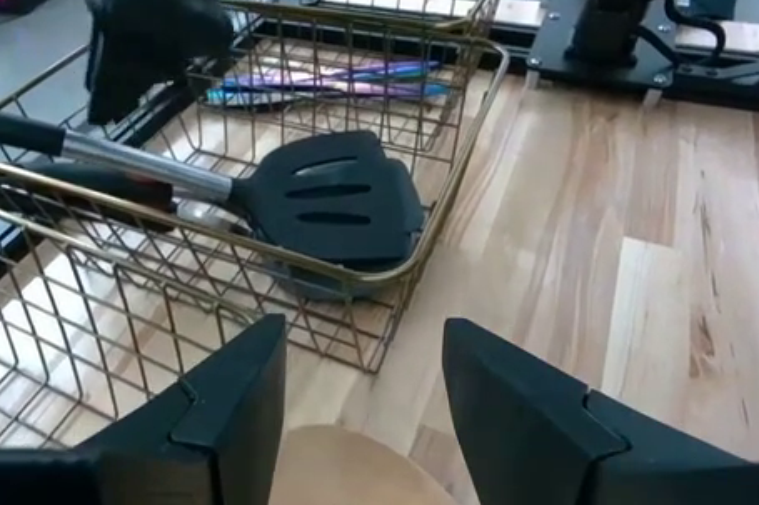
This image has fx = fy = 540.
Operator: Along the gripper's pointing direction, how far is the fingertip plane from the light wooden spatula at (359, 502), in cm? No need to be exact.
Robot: 12 centimeters.
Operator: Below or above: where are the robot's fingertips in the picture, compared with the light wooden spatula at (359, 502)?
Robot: Above.
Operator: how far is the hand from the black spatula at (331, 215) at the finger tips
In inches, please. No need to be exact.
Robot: 11 inches.
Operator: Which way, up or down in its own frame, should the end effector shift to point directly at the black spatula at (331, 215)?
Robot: Down.
